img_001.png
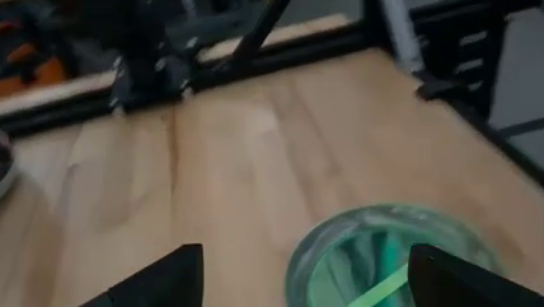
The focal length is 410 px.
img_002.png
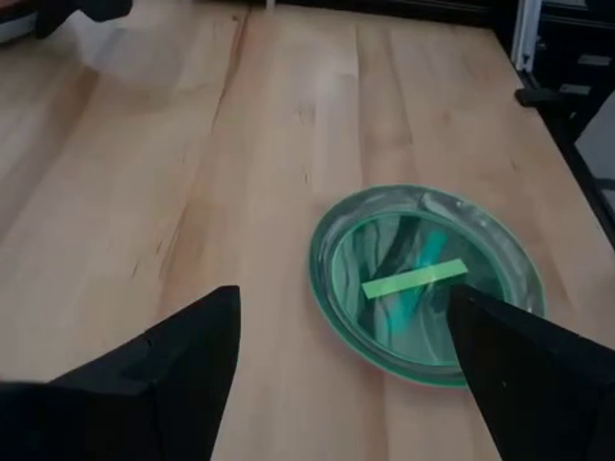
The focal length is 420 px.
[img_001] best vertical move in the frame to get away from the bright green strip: up
